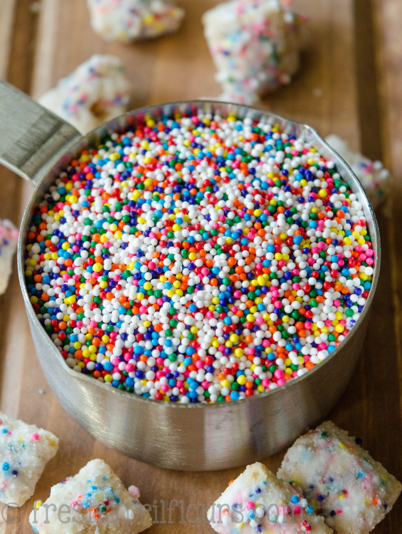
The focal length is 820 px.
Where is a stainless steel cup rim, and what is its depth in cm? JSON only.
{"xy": [218, 105], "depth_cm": 19.2}
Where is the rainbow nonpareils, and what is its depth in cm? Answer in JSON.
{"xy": [199, 260], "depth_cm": 17.1}
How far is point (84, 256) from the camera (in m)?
0.176
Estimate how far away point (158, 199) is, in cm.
18.0
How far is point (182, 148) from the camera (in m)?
0.189
